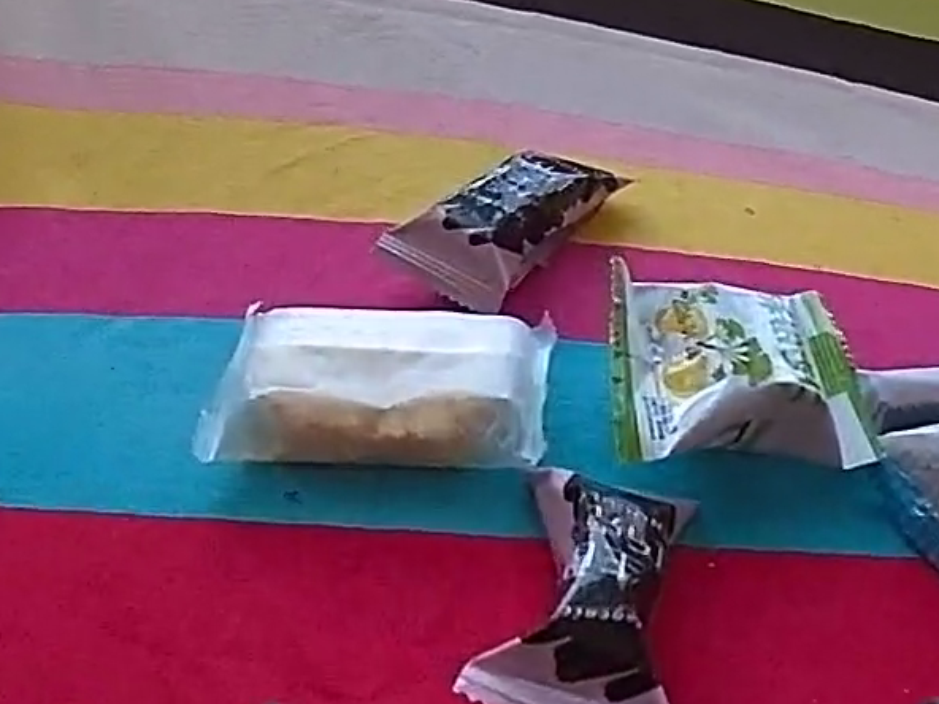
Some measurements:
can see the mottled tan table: false
